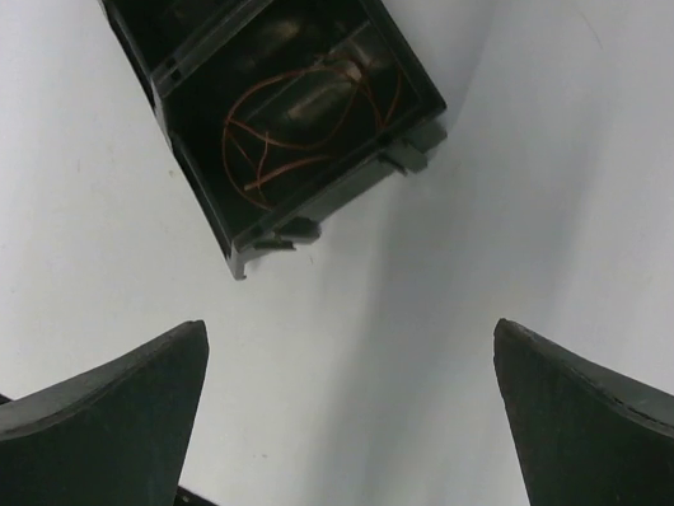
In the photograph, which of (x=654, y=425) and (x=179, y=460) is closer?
(x=654, y=425)

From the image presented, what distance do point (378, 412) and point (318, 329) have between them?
2.80 inches

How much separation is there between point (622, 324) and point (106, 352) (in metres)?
0.40

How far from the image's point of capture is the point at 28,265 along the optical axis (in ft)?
1.55

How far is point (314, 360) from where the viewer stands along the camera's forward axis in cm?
35.7

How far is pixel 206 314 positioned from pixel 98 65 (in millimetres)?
239

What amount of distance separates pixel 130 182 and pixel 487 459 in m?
0.35

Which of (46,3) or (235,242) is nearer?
(235,242)

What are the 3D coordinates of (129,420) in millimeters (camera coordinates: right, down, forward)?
(-41, 33, 98)

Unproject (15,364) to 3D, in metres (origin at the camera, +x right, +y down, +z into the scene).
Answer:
(-0.310, 0.108, 0.481)

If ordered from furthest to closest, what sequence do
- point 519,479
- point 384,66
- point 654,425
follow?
1. point 384,66
2. point 519,479
3. point 654,425

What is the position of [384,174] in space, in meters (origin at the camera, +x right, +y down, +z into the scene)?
(0.032, -0.051, 0.332)

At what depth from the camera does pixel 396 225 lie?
0.33m

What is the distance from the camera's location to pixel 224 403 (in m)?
0.39

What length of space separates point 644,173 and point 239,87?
261mm

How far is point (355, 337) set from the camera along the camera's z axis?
13.57 inches

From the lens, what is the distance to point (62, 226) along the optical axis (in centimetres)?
45.6

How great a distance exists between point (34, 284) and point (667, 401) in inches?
20.33

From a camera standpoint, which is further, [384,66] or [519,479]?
[384,66]

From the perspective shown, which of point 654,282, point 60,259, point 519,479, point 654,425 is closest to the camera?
point 654,425

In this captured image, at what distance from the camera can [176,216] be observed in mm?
406

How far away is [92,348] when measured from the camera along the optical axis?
44.2cm

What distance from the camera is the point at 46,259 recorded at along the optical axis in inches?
18.29
